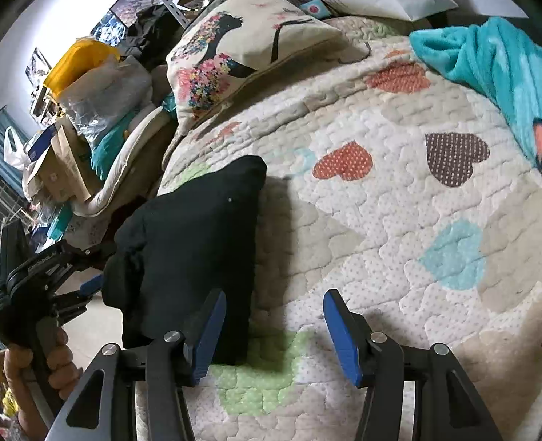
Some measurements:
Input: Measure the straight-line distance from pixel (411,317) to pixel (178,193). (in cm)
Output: 23.5 centimeters
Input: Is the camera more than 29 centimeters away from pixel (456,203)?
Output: nope
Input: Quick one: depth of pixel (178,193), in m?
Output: 0.221 meters
